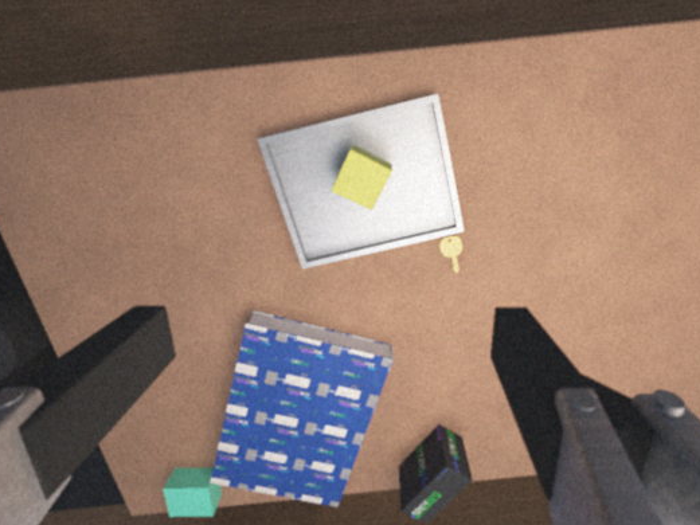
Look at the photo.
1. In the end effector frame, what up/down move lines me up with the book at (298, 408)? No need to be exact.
down: 0.27 m
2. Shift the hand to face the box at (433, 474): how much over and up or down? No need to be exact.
right: 0.06 m / down: 0.34 m
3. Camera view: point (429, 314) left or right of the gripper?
right
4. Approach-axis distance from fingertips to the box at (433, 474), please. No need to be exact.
roughly 0.23 m
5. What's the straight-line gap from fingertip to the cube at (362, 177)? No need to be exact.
roughly 0.23 m
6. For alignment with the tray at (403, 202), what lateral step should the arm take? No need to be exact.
right: 0.03 m
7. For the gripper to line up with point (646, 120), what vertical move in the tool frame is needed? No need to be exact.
up: 0.05 m
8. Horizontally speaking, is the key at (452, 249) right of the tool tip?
yes
